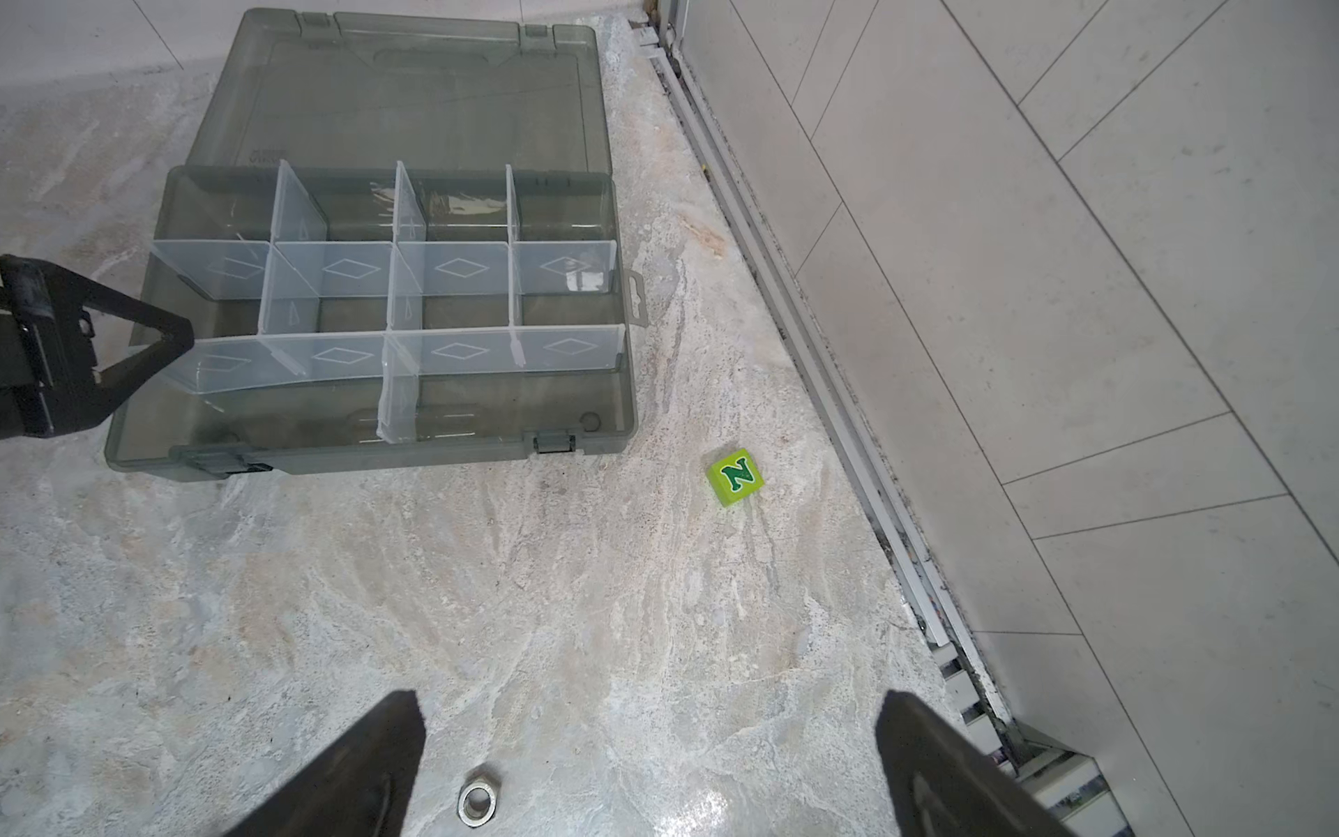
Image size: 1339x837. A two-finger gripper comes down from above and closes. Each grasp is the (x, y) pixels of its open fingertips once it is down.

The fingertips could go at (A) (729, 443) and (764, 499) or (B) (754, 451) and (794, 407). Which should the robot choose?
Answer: A

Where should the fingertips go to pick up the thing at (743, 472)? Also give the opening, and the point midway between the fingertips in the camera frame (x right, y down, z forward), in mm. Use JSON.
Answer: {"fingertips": [[717, 533], [748, 432]], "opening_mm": 77, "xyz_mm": [63, 21, 344]}

